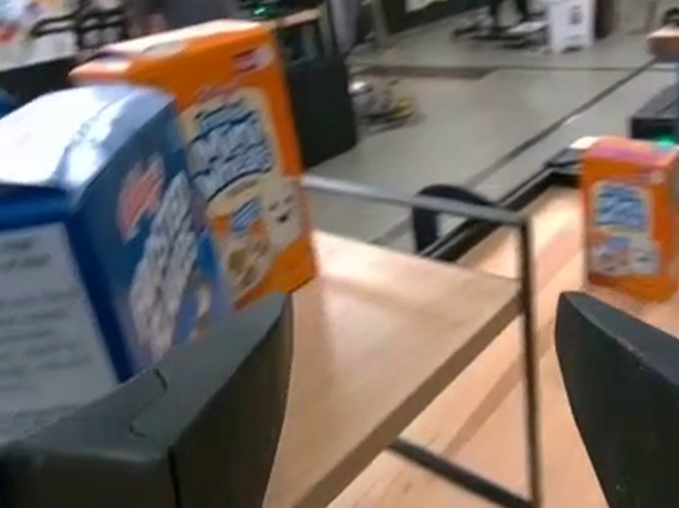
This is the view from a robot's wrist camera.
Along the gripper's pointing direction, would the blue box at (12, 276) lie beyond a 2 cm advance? Yes.
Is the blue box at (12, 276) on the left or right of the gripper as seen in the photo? Left.
